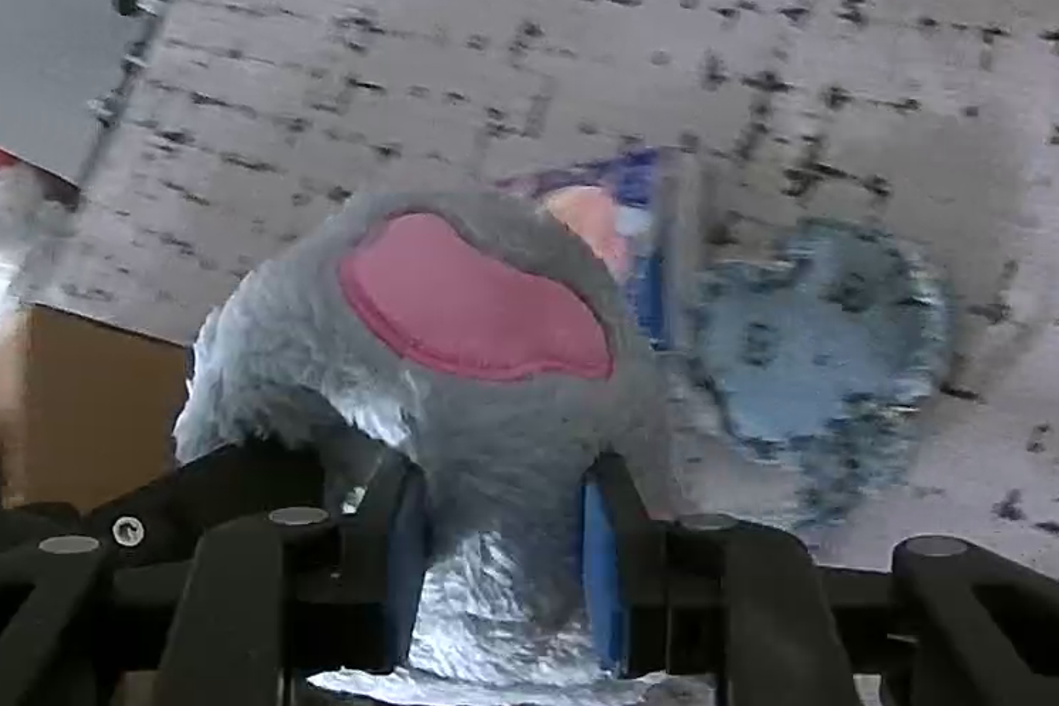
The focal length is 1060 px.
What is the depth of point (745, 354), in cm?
23.5
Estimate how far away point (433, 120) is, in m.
0.363
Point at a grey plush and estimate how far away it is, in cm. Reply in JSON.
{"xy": [293, 368], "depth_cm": 15.1}
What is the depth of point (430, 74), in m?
0.369
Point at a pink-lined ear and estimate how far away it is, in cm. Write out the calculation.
Position in the image: (435, 297)
Endpoints: (353, 250), (589, 378)
Size in pixels = √((589 − 353)² + (378 − 250)²) = 268 px
True size ≈ 3.9 cm
Distance from the camera = focal length × true size / size in pixels = 1060 × 3.9 / 268 = 15.4 cm
